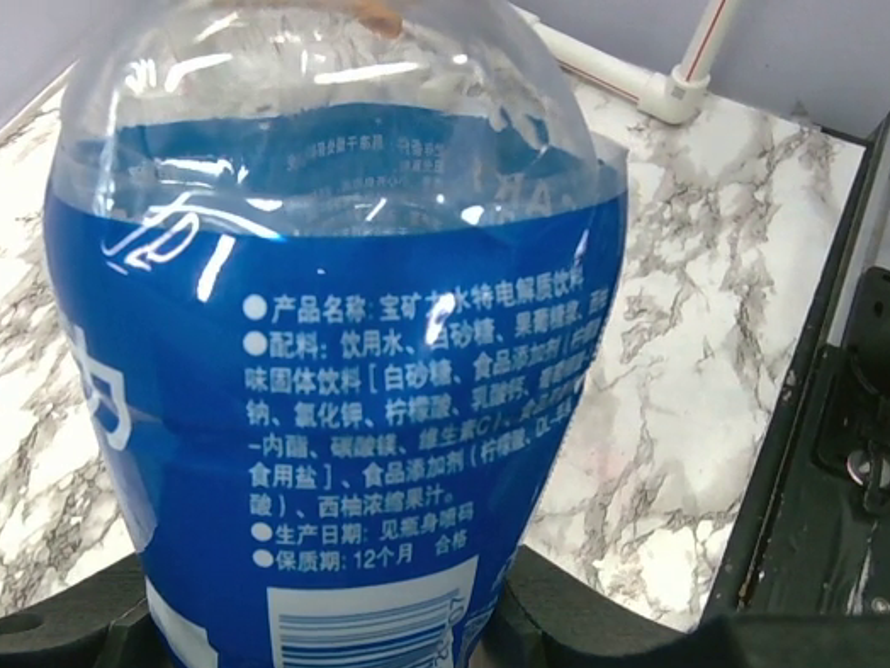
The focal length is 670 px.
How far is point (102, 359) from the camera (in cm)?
6.1
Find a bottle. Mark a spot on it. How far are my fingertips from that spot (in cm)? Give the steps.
Where the fingertips would meet: pixel (347, 501), depth ≈ 14.9 cm
Bottle: pixel (335, 216), depth ≈ 5.5 cm
Ahead = object depth - fingertip depth = 5.5 - 14.9 = -9.4 cm
Right of the fingertips ≈ 0.3 cm
Down from the fingertips ≈ -3.5 cm
Distance = sqrt(ahead^2 + right^2 + down^2) = sqrt((-9.4)^2 + 0.3^2 + (-3.5)^2) = 10.0 cm
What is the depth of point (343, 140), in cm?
6.2
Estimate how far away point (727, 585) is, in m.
0.444
